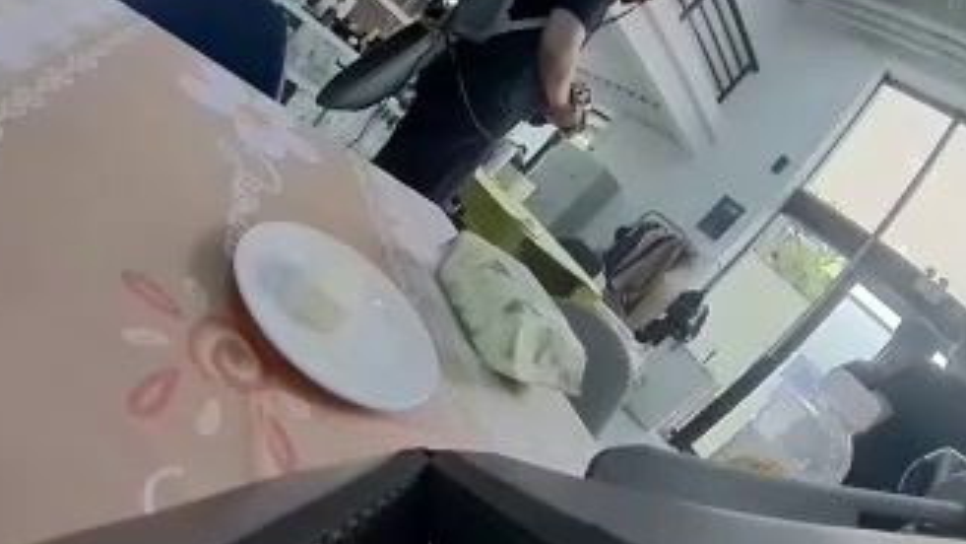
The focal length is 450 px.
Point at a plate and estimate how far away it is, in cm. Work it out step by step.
Position in the image: (332, 317)
Edges: (237, 239), (433, 396)
Size in the image = √((433 − 237)² + (396 − 239)²) = 251 px
Real size ≈ 15.1 cm
Depth = focal length × real size / size in the image = 450 × 15.1 / 251 = 27.1 cm
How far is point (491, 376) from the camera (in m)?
0.362
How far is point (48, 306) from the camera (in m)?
0.138
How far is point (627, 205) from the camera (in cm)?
456.4
